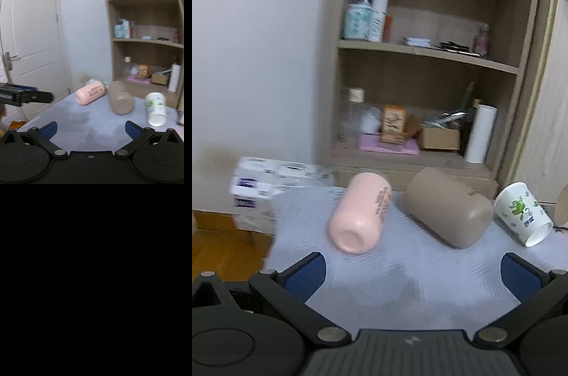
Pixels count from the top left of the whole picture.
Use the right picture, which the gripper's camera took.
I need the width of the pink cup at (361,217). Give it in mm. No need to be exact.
about 57 millimeters
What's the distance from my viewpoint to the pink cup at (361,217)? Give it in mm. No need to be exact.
about 296 millimeters
